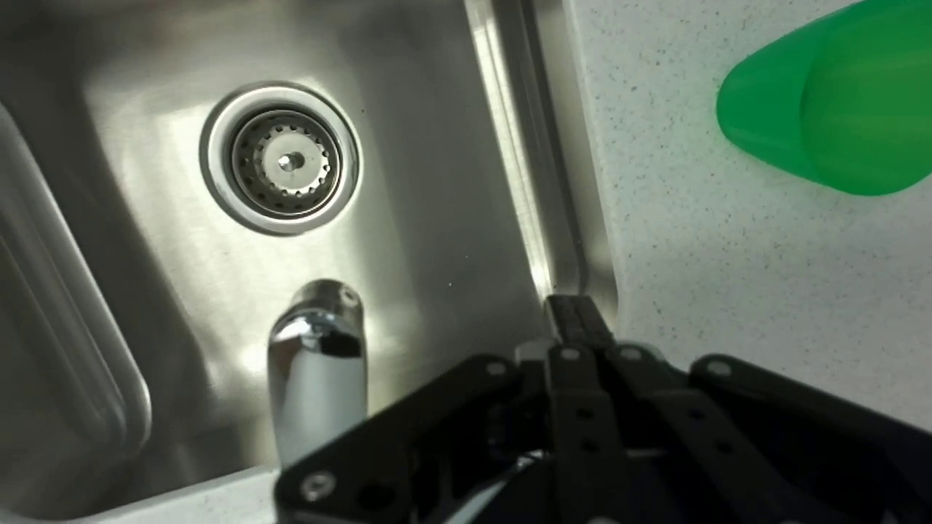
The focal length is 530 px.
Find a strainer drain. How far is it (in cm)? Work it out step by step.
Pixel: (279, 146)
Endpoints: (204, 159), (356, 159)
Size in the image = 356 - 204 = 152 px
True size ≈ 11.4 cm
Depth = focal length × true size / size in the image = 530 × 11.4 / 152 = 39.8 cm
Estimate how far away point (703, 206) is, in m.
0.297
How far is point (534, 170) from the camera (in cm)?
40.5
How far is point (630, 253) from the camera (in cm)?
30.0
